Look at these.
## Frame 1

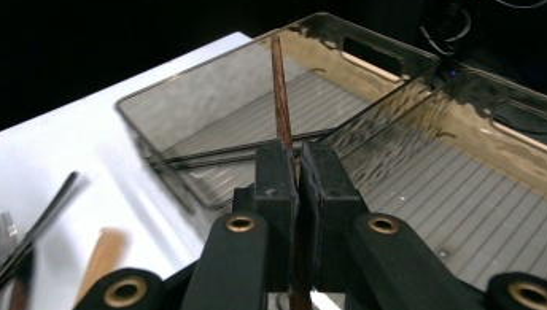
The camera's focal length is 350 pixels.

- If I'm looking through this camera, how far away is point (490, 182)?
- 12.3 inches
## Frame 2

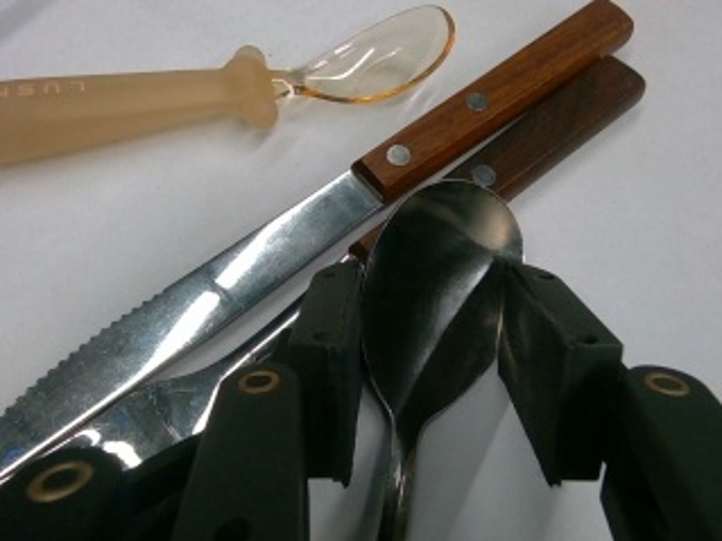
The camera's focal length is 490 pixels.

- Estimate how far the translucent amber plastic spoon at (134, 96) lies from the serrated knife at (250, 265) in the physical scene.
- 2.1 inches
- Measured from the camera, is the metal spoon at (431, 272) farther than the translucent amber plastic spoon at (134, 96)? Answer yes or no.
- no
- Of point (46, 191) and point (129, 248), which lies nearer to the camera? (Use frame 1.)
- point (129, 248)
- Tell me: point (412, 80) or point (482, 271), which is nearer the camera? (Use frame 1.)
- point (482, 271)
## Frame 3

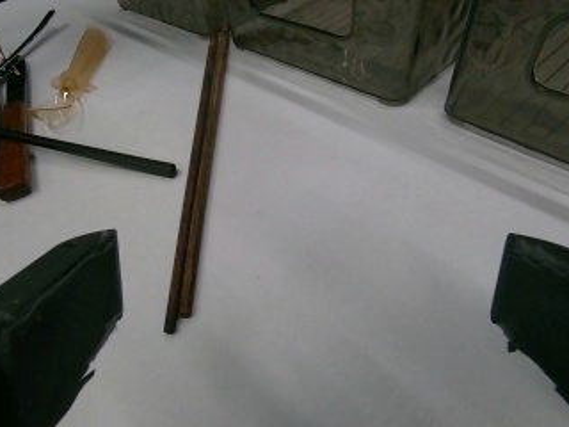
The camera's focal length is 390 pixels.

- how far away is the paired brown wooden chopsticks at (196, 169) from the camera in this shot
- 7.9 inches
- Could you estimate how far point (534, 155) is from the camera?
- 7.3 inches
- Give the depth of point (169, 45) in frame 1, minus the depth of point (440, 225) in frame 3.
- 30.5 inches
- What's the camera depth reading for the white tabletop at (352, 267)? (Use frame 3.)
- 6.1 inches
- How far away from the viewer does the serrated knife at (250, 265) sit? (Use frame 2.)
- 4.5 inches
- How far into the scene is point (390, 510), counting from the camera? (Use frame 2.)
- 3.8 inches
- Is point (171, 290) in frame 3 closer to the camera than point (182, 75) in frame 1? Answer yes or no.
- yes
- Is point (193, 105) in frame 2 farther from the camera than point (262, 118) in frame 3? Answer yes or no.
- no
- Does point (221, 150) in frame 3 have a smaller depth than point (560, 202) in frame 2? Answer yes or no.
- no
